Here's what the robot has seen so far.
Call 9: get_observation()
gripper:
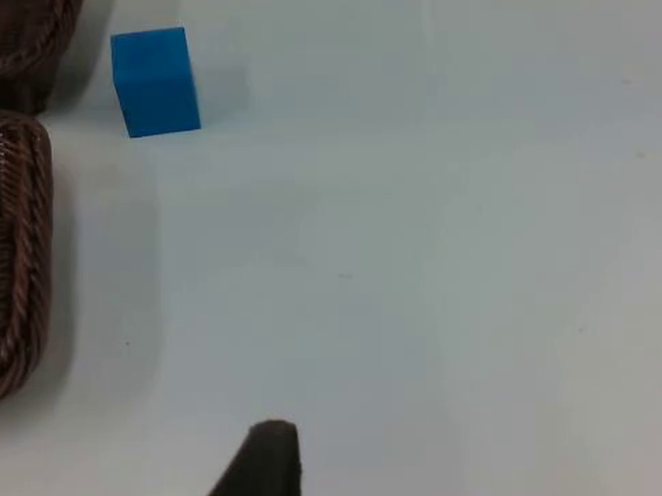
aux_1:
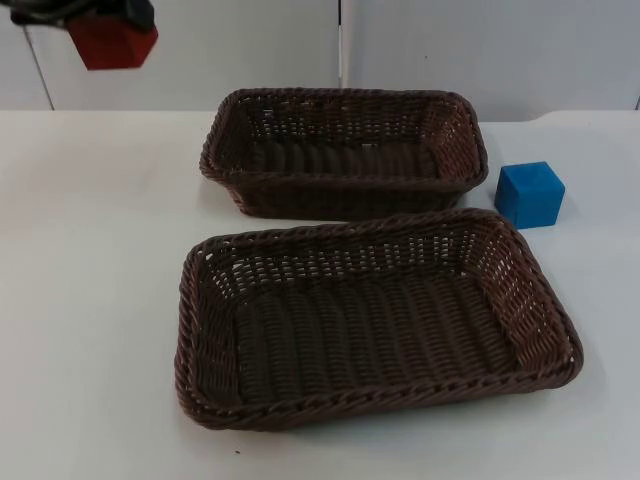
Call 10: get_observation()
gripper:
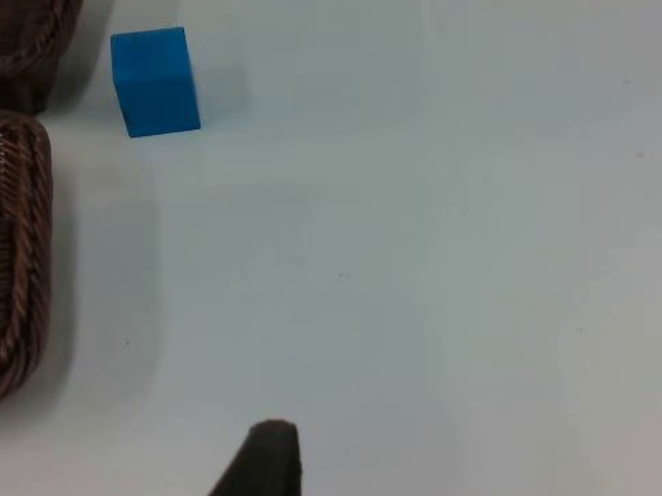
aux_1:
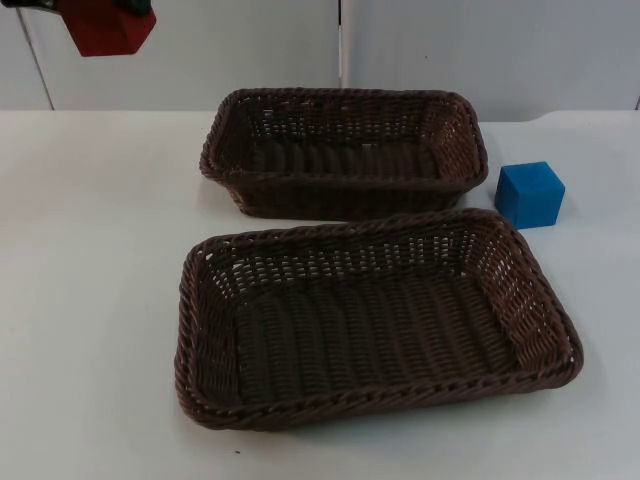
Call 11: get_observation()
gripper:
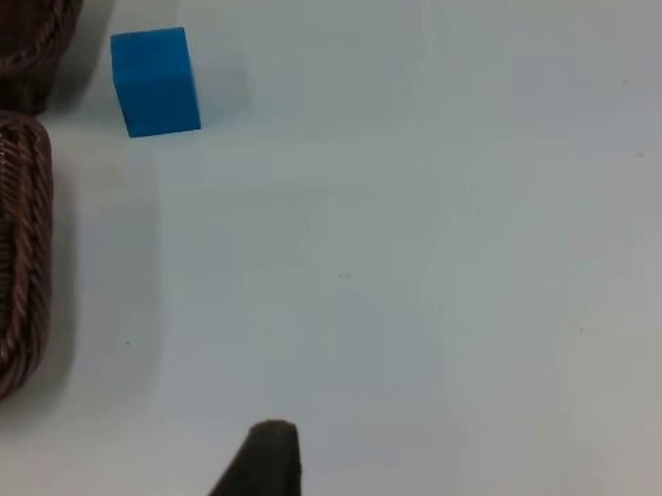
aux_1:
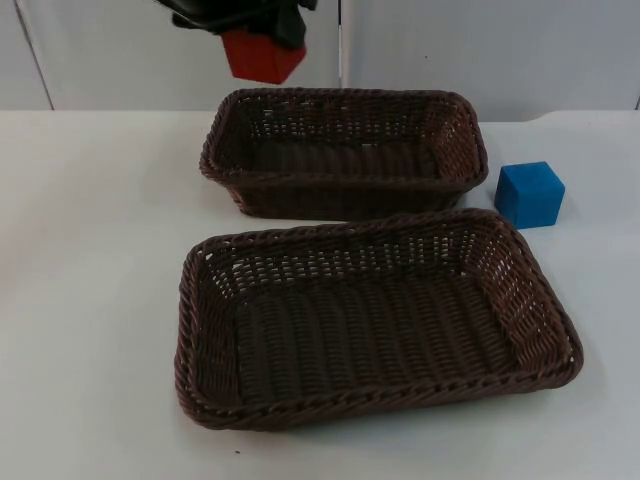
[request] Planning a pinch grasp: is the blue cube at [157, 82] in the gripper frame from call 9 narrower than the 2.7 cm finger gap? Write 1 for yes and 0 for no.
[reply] 0
